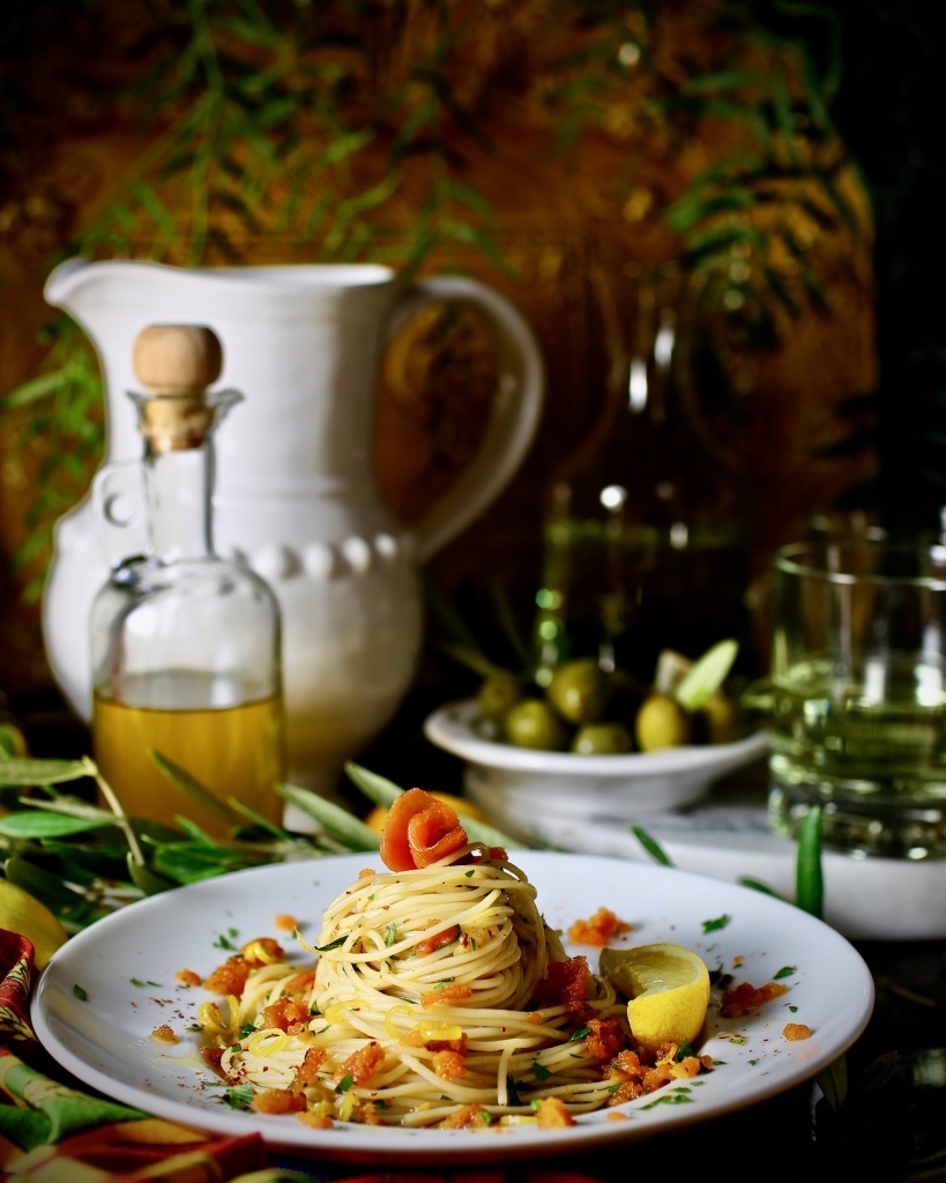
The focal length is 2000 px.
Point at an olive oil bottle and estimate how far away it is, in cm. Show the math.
Position in the image: (187, 617)
Edge pixels: (172, 326), (205, 830)
Span in pixels = √((205 - 172)² + (830 - 326)²) = 505 px
Real span ≈ 21.8 cm
Distance = focal length · real span / span in pixels = 2000 · 21.8 / 505 = 86.3 cm
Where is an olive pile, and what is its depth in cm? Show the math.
Position in the image: (616, 707)
Edge pixels: (482, 715), (730, 700)
Span in pixels = √((730 - 482)² + (715 - 700)²) = 248 px
Real span ≈ 11.4 cm
Distance = focal length · real span / span in pixels = 2000 · 11.4 / 248 = 91.9 cm
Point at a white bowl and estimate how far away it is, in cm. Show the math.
Position in the image: (582, 773)
Edge pixels: (426, 735), (761, 753)
Span in pixels = √((761 - 426)² + (753 - 735)²) = 335 px
Real span ≈ 15.0 cm
Distance = focal length · real span / span in pixels = 2000 · 15.0 / 335 = 89.6 cm
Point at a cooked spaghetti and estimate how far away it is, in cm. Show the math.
Position in the image: (425, 1006)
Edge pixels: (201, 1014), (673, 1049)
Span in pixels = √((673 - 201)² + (1049 - 1014)²) = 473 px
Real span ≈ 15.9 cm
Distance = focal length · real span / span in pixels = 2000 · 15.9 / 473 = 67.2 cm
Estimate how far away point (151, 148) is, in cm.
110.8
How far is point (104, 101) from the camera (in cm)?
109.2
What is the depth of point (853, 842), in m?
0.84
